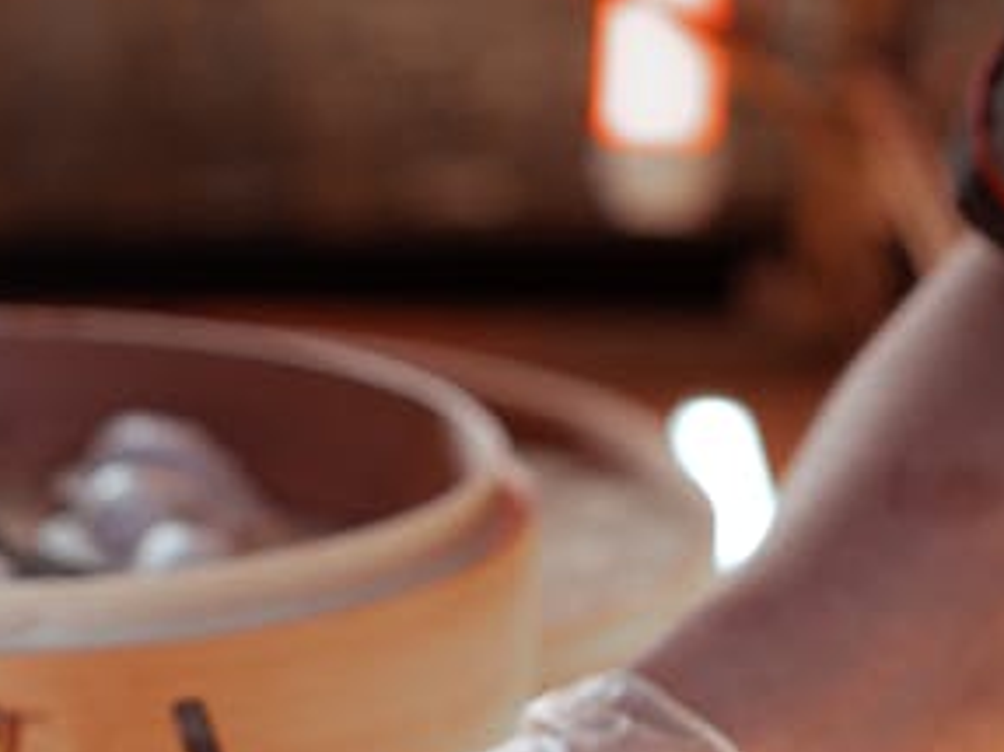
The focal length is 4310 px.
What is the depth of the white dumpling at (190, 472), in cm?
232.2
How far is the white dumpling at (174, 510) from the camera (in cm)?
227.1
